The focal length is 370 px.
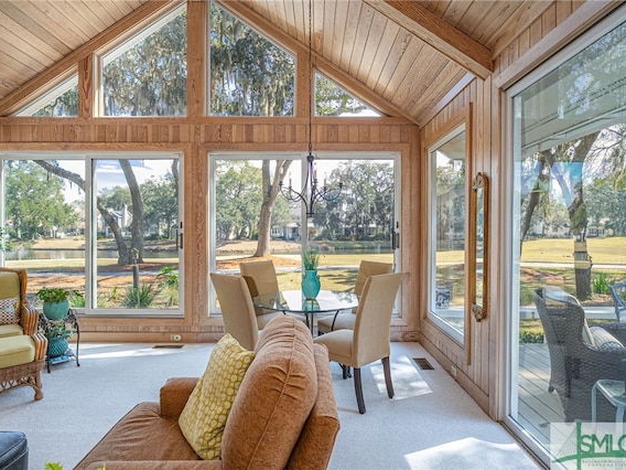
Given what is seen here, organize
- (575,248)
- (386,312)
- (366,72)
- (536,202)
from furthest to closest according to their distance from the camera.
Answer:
(366,72) → (386,312) → (536,202) → (575,248)

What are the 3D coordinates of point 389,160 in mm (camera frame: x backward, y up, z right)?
(-4654, 925, 952)

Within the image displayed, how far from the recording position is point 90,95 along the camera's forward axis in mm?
4504

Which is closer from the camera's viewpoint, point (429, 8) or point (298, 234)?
point (429, 8)

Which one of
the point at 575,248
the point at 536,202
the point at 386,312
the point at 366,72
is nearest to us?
the point at 575,248

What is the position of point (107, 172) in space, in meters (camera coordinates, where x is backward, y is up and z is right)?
(-4.61, 0.77, -2.54)

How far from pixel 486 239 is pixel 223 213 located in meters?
3.05

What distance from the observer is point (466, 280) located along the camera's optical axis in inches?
126

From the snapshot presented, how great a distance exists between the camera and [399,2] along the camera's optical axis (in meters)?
2.64

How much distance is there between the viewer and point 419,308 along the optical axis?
455 centimetres

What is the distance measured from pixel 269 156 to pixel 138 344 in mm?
2751

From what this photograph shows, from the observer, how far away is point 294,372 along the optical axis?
1.17 m

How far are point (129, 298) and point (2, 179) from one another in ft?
7.11

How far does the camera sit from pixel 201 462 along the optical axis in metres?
1.23

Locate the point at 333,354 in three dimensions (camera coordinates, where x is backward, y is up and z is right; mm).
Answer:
(-2999, -959, 164)

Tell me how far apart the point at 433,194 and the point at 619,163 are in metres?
2.60

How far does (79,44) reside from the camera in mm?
4456

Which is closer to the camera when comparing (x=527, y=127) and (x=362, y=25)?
(x=527, y=127)

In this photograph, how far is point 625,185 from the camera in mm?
1651

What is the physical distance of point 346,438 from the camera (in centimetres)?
243

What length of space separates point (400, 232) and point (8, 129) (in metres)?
4.92

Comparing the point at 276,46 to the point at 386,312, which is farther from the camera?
the point at 276,46

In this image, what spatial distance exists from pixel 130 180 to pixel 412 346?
13.0 ft
